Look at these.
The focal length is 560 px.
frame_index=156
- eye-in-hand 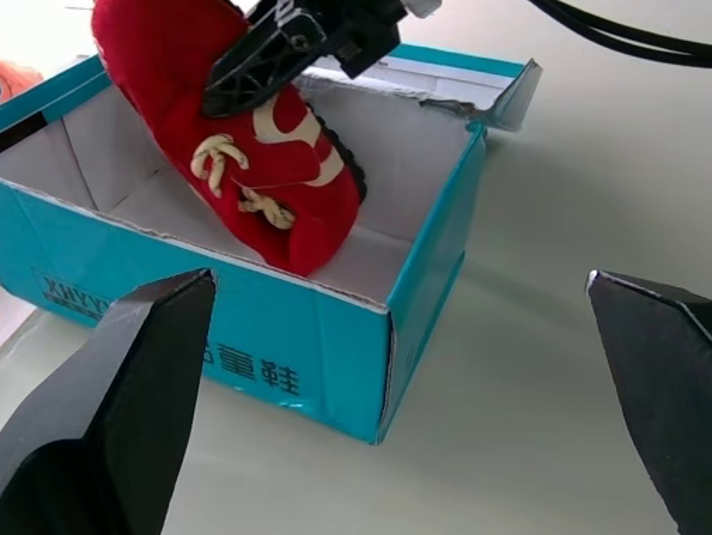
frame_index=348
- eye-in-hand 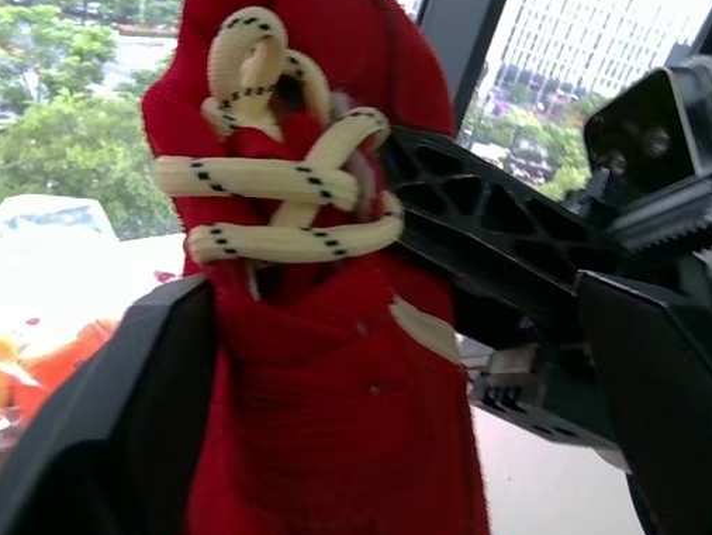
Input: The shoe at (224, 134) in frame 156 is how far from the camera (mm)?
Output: About 249 millimeters.
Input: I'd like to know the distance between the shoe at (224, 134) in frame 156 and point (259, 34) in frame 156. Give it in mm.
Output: About 49 millimeters.
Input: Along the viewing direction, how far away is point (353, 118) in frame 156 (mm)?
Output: About 282 millimeters.
